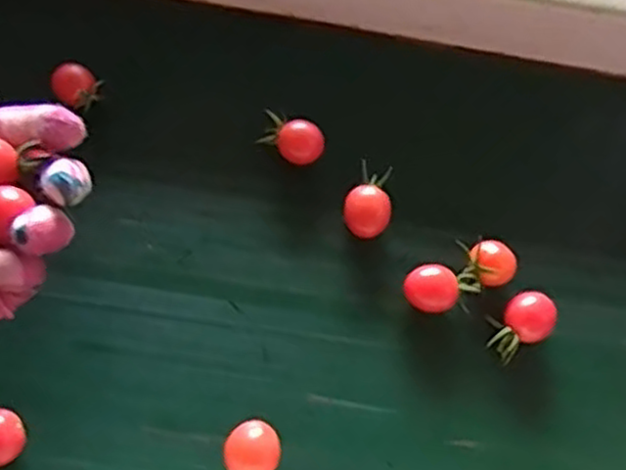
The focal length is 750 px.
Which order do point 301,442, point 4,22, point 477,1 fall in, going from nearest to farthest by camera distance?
point 301,442, point 477,1, point 4,22

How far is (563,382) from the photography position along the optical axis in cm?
41.7

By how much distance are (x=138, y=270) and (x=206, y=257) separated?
3.9 cm

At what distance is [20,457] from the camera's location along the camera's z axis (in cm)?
37.0

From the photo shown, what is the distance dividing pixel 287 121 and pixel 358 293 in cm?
10.5

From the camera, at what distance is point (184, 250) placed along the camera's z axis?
0.420 metres

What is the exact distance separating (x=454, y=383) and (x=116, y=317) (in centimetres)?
18.6

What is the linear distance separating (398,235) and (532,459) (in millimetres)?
141

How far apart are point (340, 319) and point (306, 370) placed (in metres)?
0.034

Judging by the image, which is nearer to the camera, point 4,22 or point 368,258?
point 368,258

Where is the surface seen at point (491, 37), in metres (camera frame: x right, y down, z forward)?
(0.109, -0.120, 0.465)

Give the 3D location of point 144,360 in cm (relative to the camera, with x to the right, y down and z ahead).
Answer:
(-9.0, 6.7, 39.5)

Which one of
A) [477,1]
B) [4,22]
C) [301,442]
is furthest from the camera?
[4,22]

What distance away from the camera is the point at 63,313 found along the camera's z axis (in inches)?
15.65

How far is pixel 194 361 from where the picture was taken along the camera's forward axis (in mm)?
399

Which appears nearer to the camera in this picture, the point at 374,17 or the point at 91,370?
the point at 91,370

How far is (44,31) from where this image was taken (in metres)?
0.541

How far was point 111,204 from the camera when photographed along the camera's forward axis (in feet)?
1.381

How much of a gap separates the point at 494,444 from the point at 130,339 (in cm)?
20.2

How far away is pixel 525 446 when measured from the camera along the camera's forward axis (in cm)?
40.4

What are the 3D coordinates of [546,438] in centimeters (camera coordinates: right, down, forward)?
(12.6, 11.0, 40.6)

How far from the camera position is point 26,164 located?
312mm
